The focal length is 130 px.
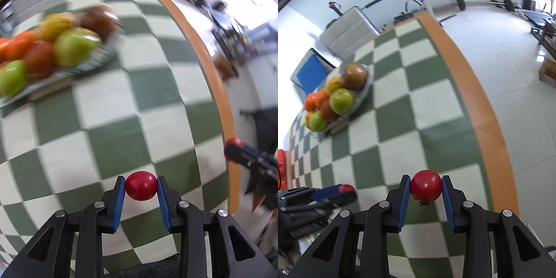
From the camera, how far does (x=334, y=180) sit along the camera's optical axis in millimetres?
264

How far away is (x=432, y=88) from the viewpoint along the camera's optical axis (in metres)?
0.212

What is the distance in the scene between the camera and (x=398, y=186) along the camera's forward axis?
201 mm

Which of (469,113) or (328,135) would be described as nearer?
(469,113)

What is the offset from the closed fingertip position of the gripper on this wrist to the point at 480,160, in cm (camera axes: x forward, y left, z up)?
(3.7, -7.7, 1.3)

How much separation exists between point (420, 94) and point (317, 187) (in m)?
0.388

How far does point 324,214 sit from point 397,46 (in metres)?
0.364

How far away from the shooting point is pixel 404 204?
0.264 ft

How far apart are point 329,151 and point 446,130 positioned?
11.43 inches

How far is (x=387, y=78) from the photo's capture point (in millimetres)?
257

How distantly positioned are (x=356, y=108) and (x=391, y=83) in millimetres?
86

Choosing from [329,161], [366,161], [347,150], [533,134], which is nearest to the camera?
[366,161]

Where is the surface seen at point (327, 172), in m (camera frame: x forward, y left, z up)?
(0.278, 0.232, -0.082)

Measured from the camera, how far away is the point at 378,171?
0.219 metres

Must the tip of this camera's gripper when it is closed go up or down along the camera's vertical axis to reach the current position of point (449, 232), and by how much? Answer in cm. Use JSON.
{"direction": "down", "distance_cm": 9.6}

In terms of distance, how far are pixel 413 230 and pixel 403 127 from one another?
0.171m

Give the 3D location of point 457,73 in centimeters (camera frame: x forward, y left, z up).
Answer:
(20.1, -6.8, 11.4)

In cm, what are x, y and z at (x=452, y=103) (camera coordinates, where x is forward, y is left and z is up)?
(19.5, -5.4, 5.5)

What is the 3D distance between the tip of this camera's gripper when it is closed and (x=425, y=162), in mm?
66

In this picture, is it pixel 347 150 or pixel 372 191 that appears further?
pixel 347 150

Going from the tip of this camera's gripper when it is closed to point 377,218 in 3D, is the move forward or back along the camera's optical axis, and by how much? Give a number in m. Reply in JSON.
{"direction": "back", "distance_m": 0.067}

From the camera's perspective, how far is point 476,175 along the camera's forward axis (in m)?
0.162

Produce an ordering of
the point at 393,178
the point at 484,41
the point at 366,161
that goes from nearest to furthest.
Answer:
the point at 393,178 < the point at 366,161 < the point at 484,41

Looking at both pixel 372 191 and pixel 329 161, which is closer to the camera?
pixel 372 191

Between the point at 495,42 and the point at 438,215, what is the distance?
152.1 cm

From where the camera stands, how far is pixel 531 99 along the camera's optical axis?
703 mm

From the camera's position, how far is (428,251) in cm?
15.9
